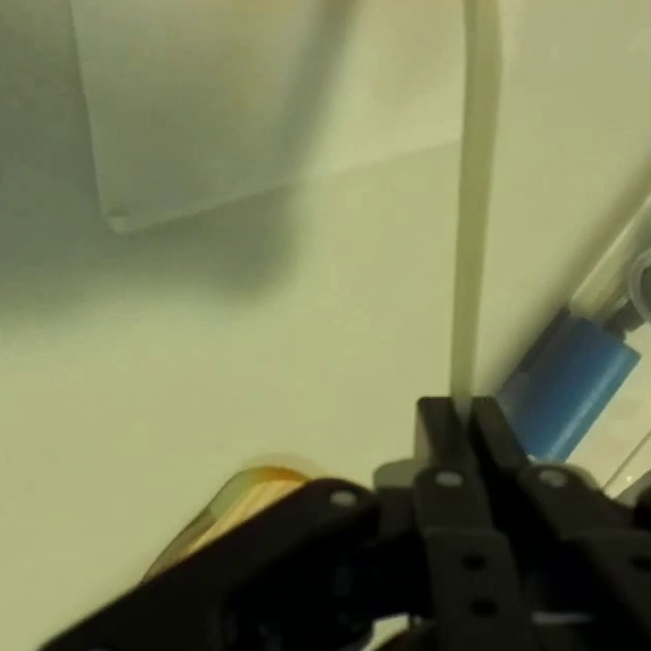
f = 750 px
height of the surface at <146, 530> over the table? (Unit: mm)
0 mm.
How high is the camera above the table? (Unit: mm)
138 mm.
